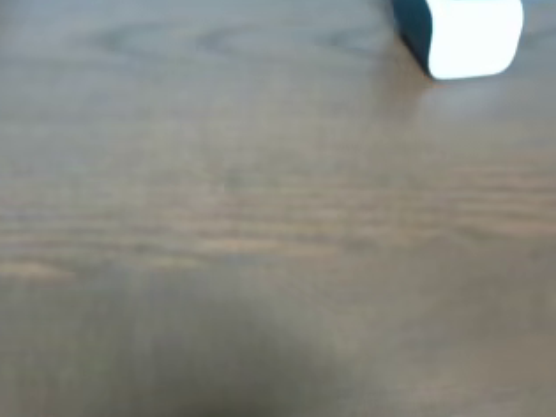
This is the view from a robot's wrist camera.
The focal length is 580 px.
Please determine how far apart the surface at [389, 209] and the surface at [235, 149] are. I need it in mm. No need to be exact. Use a full sentence.

Measured point to point, the surface at [389, 209] and the surface at [235, 149] are 121 millimetres apart.

Depth estimate for the surface at [426, 112], please. I need it in mm. No need to be exact. Use a full sentence.

The camera sees the surface at [426, 112] at a depth of 478 millimetres.

Estimate the extra distance from the camera to the surface at [235, 149] compared with the surface at [82, 347]. I need it in mm. No need to be exact. Use a full sentence.

Along the optical axis, the surface at [235, 149] is offset behind the surface at [82, 347] by 117 millimetres.

Nearer to camera: the surface at [389, 209], or the surface at [413, 401]? Use a full sentence.

In the comparison between the surface at [389, 209] and the surface at [413, 401], the closer to the camera is the surface at [413, 401].

Range to the surface at [203, 370], in mm? No need to be exact. Use a full sentence.

Seen from the camera, the surface at [203, 370] lies at a depth of 308 millimetres.

How far back from the lens is the surface at [154, 128], in mm? No need to be exact. Use a full sentence.

The distance from the camera to the surface at [154, 128] comes out to 442 millimetres.

